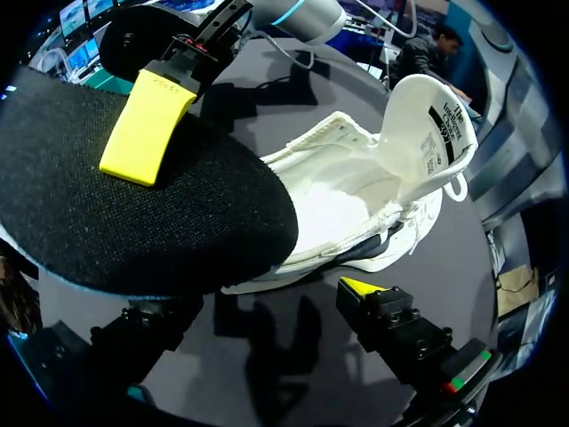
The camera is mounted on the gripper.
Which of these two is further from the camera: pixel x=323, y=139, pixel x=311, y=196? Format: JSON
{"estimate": "pixel x=311, y=196"}
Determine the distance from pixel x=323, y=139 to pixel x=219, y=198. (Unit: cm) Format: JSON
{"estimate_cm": 8}
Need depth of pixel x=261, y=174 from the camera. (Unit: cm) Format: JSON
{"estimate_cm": 9}
